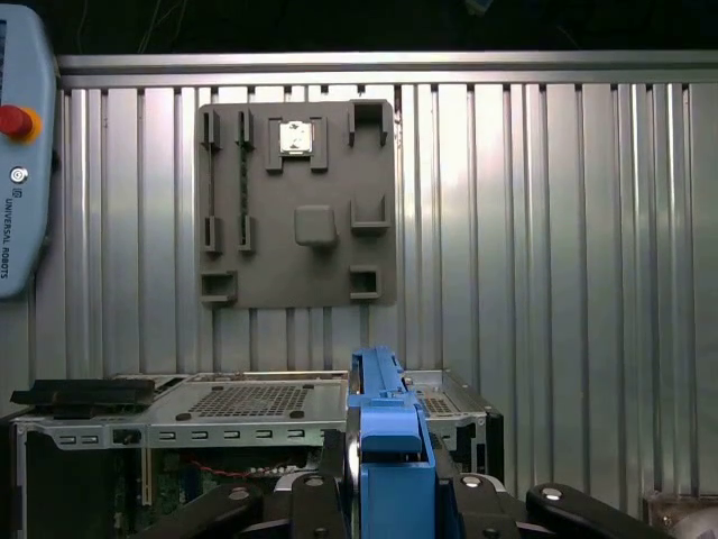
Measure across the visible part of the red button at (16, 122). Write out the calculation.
Physical span ≈ 2.8 cm
Edges: (16, 107), (16, 137)
Span in the image = 137 − 107 = 30 px
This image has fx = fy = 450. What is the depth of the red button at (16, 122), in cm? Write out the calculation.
Distance from the camera = focal length × physical span / span in the image = 450 × 2.8 / 30 = 42.0 cm
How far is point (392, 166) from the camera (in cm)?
47.0
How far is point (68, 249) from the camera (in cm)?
47.2
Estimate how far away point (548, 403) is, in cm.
47.3
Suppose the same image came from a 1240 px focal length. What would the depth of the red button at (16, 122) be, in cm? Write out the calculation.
Distance from the camera = focal length × physical span / span in the image = 1240 × 2.8 / 30 = 115.7 cm
